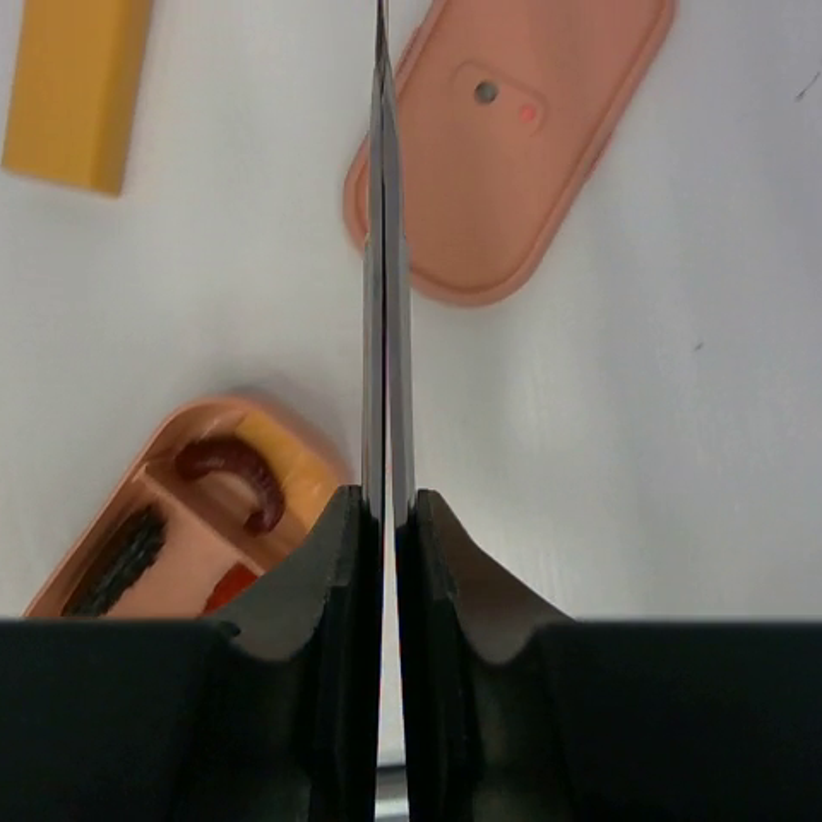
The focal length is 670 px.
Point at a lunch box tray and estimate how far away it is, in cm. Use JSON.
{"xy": [196, 523], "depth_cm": 35.0}
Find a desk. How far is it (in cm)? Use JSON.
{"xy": [735, 430], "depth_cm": 32.5}
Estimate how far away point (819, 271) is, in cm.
31.2
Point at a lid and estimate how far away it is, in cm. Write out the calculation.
Pixel: (504, 139)
Endpoints: (397, 65), (592, 170)
Span in the image = sqrt((592 - 397)**2 + (170 - 65)**2) = 221 px
Actual span ~ 10.2 cm
Distance from the camera = focal length * actual span / span in the image = 670 * 10.2 / 221 = 30.9 cm
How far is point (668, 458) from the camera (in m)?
0.329
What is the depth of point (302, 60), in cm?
32.1
